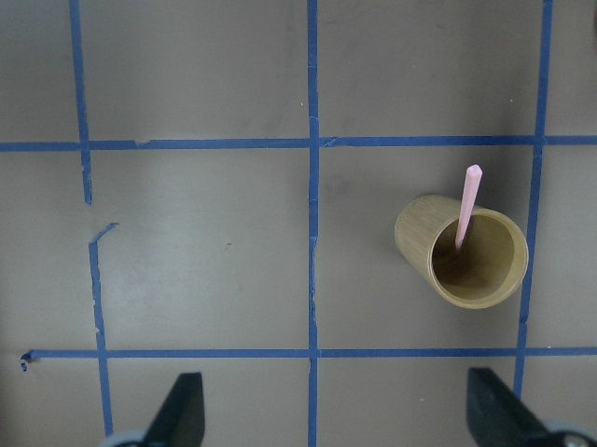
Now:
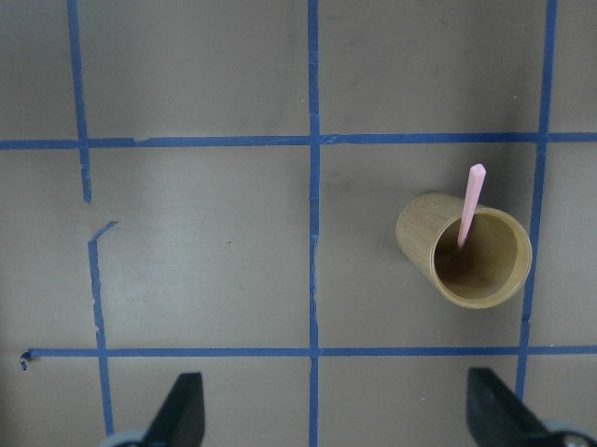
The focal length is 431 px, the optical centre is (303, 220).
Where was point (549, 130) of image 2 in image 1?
[546, 133]
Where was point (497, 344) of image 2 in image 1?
[495, 345]
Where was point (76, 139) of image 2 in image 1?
[77, 141]
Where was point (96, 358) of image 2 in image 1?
[96, 360]
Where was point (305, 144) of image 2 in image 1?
[304, 147]
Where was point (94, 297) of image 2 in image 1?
[95, 298]
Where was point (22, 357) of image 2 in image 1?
[23, 358]
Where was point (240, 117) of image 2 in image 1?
[240, 120]
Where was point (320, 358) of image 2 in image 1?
[319, 359]
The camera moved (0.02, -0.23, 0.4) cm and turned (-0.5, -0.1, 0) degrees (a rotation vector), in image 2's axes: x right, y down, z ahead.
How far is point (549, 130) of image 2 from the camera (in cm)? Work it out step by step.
Match in image 1: (546, 133)
Lens distortion: small
Without the rotation = (546, 133) rotated by (0.5, 0.1, 0) degrees = (547, 129)
Parallax in x = 547 − 549 = -2 px, too small to triangulate
Depth ≈ 44.8 cm
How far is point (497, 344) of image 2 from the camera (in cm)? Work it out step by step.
Match in image 1: (495, 345)
Lens distortion: small
Without the rotation = (495, 345) rotated by (0.5, 0.1, 0) degrees = (495, 341)
Parallax in y = 341 − 344 = -3 px, too small to triangulate
Depth ≈ 49.1 cm
